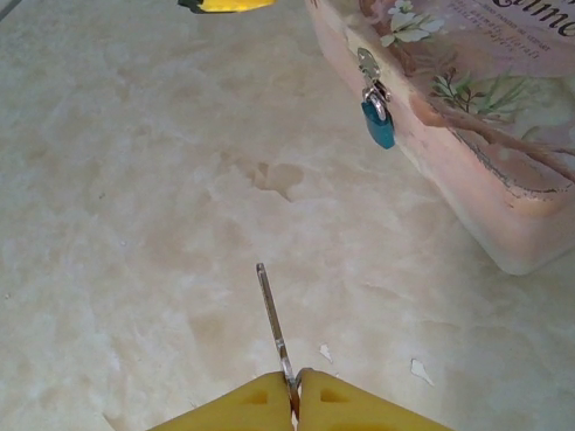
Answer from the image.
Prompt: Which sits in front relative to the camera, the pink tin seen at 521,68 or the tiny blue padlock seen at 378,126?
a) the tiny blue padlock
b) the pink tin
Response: b) the pink tin

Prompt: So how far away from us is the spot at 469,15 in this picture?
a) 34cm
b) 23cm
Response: b) 23cm

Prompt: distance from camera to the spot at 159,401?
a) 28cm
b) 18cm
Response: a) 28cm

